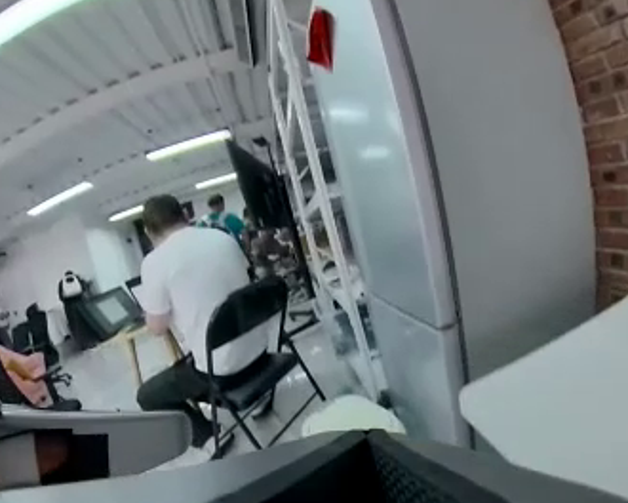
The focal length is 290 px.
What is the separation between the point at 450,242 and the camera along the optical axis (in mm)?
464

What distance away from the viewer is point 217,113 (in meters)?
3.773

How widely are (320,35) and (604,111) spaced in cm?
73.2

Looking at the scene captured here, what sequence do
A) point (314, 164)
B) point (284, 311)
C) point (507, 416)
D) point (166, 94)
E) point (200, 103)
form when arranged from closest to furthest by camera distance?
point (507, 416), point (314, 164), point (284, 311), point (166, 94), point (200, 103)

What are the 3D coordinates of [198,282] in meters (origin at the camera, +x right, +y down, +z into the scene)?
(-0.436, 0.111, 1.073)

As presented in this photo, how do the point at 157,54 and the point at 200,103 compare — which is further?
the point at 200,103

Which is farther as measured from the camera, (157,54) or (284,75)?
(157,54)

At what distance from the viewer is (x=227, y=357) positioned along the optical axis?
106.2 centimetres

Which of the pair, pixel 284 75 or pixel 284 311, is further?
pixel 284 75

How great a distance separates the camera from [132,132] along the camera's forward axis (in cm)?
351.5

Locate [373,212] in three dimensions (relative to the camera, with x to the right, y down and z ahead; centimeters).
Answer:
(13.8, -9.3, 66.2)

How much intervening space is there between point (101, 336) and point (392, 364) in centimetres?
127.5

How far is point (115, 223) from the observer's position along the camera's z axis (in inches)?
160.64

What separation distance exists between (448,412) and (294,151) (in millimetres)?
1639

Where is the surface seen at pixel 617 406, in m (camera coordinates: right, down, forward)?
(0.231, 0.116, 0.126)

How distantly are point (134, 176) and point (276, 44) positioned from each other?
12.030ft

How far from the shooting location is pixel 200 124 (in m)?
3.946

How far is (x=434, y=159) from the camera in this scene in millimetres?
453

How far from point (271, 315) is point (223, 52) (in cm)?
276.5

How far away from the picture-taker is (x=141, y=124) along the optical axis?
11.239 feet

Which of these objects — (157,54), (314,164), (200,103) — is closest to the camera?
(314,164)

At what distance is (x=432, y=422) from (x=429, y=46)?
0.832 metres

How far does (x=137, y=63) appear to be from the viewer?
2407 mm
